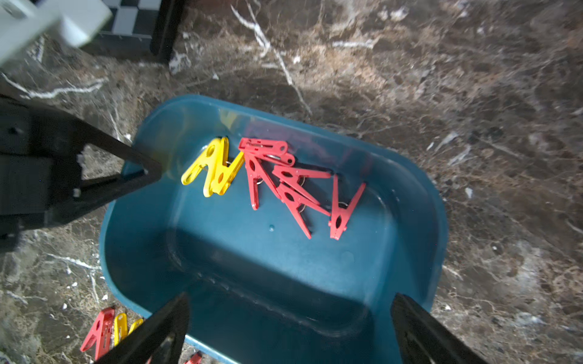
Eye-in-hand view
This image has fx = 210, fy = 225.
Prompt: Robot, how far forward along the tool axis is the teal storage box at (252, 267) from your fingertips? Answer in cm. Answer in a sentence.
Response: Depth-wise, along the approach, the teal storage box at (252, 267) lies in front of the fingers by 9.5 centimeters.

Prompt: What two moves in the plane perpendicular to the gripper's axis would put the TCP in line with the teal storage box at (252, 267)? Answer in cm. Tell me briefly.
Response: The gripper should go 3.9 centimeters left and 7.9 centimeters down.

